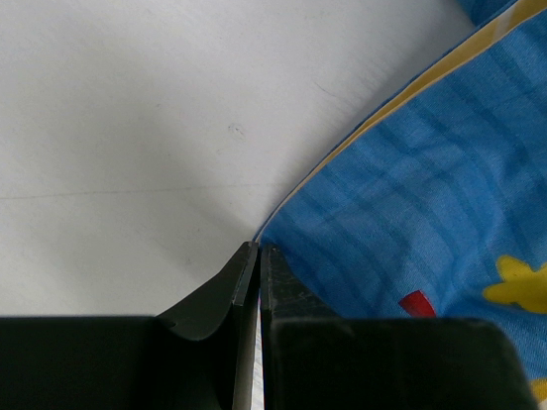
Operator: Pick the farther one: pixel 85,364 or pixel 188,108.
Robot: Pixel 188,108.
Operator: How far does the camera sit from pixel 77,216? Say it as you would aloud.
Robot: Six inches.
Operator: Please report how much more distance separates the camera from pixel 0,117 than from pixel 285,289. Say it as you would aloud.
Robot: Two inches.
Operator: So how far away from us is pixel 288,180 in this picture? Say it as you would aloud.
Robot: Six inches.
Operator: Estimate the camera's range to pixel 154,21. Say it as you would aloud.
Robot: Five inches.
